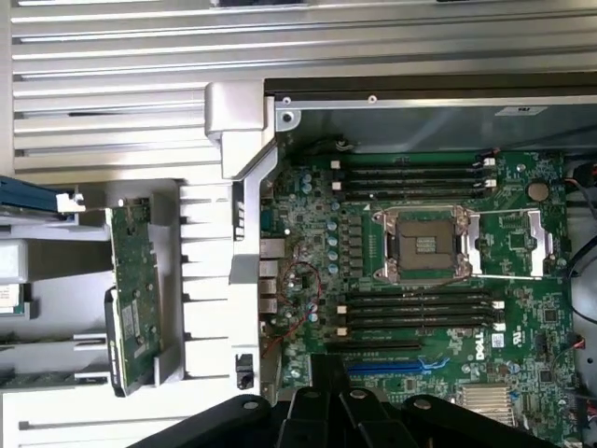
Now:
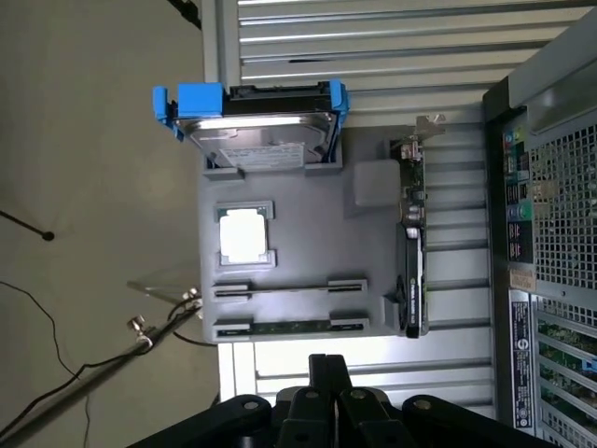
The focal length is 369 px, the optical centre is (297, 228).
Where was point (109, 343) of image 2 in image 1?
hidden
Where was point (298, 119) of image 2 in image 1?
out of view
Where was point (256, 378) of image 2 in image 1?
[19, 429]
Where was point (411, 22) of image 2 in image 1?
[179, 79]
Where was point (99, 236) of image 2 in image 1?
hidden
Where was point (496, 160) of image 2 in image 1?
hidden
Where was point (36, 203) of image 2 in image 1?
out of view
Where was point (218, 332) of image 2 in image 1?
out of view
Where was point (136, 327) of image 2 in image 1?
out of view
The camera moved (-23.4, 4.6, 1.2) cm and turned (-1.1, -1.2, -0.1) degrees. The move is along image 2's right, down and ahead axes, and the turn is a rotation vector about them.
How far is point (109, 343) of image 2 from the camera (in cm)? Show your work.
Same point in image 1: hidden, so can't triangulate
Depth by eye ≈ 119.8 cm
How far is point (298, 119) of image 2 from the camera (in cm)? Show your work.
Same point in image 1: out of view, so can't triangulate
Depth by eye ≈ 22.1 cm
